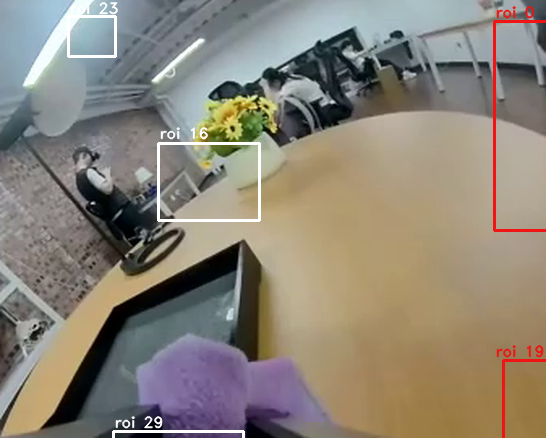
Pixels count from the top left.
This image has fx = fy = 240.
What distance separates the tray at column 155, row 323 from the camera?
236 mm
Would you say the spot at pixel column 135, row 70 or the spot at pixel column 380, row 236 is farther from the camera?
The spot at pixel column 135, row 70
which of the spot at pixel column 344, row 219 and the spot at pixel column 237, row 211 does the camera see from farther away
The spot at pixel column 237, row 211
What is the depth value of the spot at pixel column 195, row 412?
71 mm
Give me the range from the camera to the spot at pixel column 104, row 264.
2348 mm
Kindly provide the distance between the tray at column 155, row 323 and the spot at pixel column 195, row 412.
200 mm
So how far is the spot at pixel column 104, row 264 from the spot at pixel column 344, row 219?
2933 mm
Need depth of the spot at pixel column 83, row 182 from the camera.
2040 mm
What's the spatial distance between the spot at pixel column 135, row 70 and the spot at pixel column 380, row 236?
5163 mm
